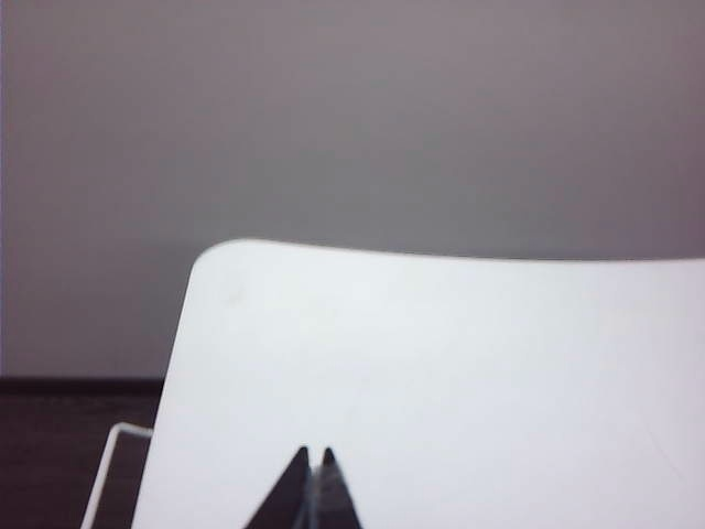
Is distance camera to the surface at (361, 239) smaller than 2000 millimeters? Yes.
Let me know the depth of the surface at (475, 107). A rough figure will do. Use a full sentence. The surface at (475, 107) lies at roughly 740 millimeters from the camera.
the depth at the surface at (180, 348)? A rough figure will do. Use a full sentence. The range from the camera to the surface at (180, 348) is 368 millimeters.
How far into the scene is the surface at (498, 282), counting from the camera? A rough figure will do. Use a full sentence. The surface at (498, 282) lies at roughly 474 millimeters from the camera.
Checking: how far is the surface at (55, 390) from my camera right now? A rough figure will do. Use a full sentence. In this image, the depth of the surface at (55, 390) is roughly 1080 millimeters.
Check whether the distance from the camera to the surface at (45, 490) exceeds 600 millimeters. Yes.
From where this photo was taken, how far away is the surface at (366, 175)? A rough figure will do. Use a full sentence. Along the camera's viewing axis, the surface at (366, 175) is 797 millimeters out.
